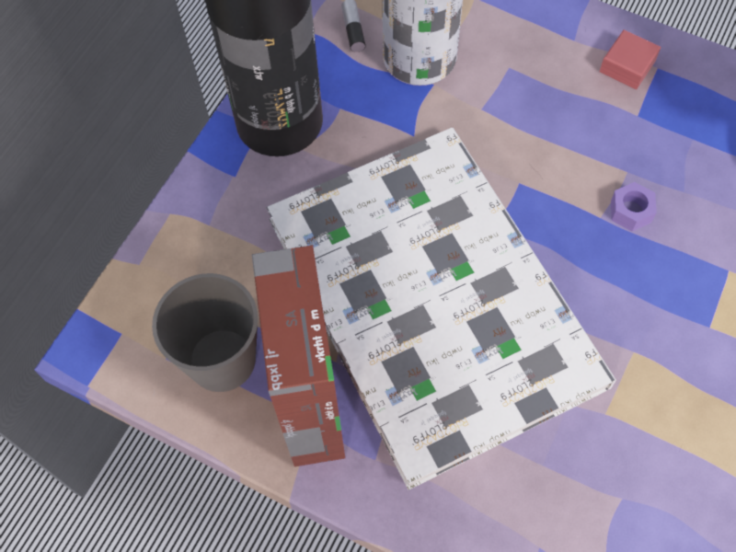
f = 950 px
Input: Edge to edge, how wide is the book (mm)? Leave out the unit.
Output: 171
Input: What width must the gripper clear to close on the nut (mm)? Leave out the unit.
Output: 35
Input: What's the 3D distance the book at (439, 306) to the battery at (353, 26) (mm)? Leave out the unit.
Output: 286
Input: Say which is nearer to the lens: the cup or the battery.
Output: cup
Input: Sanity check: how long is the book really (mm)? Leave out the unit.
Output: 250
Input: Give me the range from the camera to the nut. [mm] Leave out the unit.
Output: 775
